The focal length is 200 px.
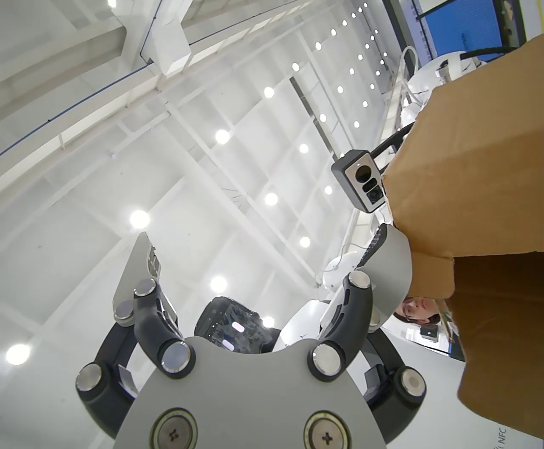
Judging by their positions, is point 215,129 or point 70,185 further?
point 215,129

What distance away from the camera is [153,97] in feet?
13.19

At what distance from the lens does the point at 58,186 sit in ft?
11.98

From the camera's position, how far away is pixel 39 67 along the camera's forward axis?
325.0 centimetres

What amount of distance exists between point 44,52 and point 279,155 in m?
4.89

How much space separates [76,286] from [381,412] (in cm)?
502.7

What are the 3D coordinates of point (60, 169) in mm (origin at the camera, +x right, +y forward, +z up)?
(-3464, 3664, 991)

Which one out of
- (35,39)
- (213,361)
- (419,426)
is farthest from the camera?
(35,39)

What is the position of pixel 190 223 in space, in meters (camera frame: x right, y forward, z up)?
(-1.356, 4.392, -0.023)

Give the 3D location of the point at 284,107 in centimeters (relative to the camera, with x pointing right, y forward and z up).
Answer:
(83.3, 548.5, 316.8)

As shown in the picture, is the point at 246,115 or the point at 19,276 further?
the point at 246,115

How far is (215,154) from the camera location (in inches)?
183.30

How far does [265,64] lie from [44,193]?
18.585ft

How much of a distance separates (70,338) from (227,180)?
4220mm

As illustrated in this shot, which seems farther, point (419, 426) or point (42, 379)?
point (42, 379)

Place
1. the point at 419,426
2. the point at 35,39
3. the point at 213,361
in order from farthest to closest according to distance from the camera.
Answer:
the point at 35,39 → the point at 419,426 → the point at 213,361

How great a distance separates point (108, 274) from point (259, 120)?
4774 mm

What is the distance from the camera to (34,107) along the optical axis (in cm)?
352.9

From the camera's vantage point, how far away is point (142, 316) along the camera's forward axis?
2.80 inches

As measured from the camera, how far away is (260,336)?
0.54 m

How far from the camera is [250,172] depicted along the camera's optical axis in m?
5.00

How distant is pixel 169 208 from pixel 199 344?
14.884 feet

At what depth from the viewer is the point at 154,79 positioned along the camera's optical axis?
3922mm
